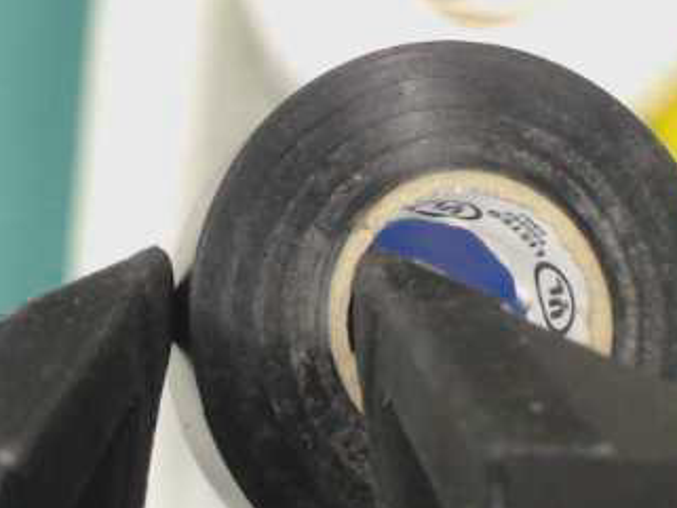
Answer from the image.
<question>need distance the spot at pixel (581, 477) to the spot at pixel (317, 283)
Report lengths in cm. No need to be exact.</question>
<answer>8 cm</answer>
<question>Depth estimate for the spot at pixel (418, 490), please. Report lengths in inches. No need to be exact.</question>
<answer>5 in</answer>
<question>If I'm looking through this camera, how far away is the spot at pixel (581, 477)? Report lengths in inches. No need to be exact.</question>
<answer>3 in</answer>
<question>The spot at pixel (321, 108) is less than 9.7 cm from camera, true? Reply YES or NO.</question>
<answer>NO</answer>
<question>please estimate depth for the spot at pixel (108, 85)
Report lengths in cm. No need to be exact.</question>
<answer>23 cm</answer>
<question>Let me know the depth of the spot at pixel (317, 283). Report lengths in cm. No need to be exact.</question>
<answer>16 cm</answer>
